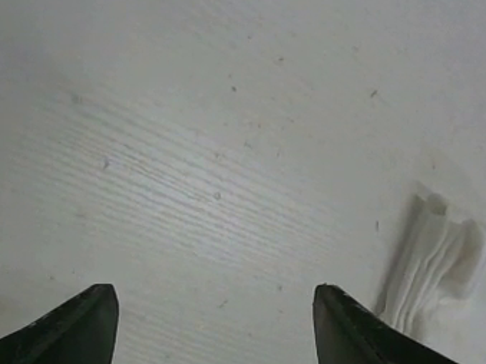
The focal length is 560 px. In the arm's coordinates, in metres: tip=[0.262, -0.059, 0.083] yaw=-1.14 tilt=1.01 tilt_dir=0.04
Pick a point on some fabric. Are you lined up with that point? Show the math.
Fabric: at (462, 293)
Where the gripper would land if it went straight down: (119, 283)
Gap right in the picture: about 0.168 m
Gap up in the picture: about -0.010 m
Picture right, in the arm's axes = (cos(yaw), sin(yaw)) = (cos(-1.14), sin(-1.14)) = (0.418, -0.909)
Picture up, in the arm's axes = (-sin(yaw), cos(yaw)) = (0.909, 0.418)
Move = gap right * picture right + gap up * picture up = 0.168 * (0.418, -0.909) + (-0.010) * (0.909, 0.418) = (0.061, -0.157) m
Target = tip + move = (0.262, -0.059) + (0.061, -0.157) = (0.323, -0.216) m
Length of the move = sqrt(0.061^2 + (-0.157)^2) = 0.168 m
Lined up (within 0.02 m)? 0.168 >= 0.02, so no
